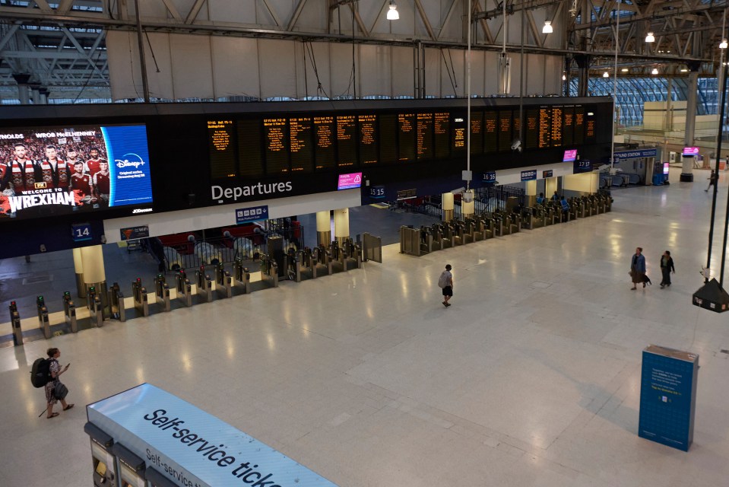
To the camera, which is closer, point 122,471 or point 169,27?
point 122,471

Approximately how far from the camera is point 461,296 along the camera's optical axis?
1381 centimetres

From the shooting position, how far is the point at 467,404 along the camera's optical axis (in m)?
8.54

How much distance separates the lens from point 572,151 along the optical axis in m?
22.7

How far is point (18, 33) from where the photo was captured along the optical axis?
73.6ft

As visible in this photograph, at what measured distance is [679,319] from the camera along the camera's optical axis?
11.8m

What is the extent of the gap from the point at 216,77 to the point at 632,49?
2720 cm

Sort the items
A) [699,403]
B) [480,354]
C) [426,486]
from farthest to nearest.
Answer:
[480,354], [699,403], [426,486]

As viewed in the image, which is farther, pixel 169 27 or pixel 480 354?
pixel 169 27

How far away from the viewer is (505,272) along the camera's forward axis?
15.8m

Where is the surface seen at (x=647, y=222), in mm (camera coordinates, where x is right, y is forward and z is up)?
(10428, 21781, 771)

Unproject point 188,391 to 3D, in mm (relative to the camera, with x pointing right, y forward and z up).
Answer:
(-2732, 9188, -2300)

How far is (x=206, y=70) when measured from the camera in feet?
50.7

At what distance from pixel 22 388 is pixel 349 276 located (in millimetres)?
8347

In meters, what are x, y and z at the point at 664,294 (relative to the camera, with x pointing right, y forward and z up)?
(6.84, 13.49, -1.17)

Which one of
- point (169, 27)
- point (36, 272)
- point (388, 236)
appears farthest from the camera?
point (388, 236)

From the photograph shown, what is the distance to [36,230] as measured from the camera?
11.6m

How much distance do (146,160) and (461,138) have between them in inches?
390

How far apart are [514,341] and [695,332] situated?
3.45 meters

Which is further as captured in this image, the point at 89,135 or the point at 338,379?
the point at 89,135

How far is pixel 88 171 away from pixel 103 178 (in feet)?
1.02

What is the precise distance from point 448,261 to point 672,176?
2519cm

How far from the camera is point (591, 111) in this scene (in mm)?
22906
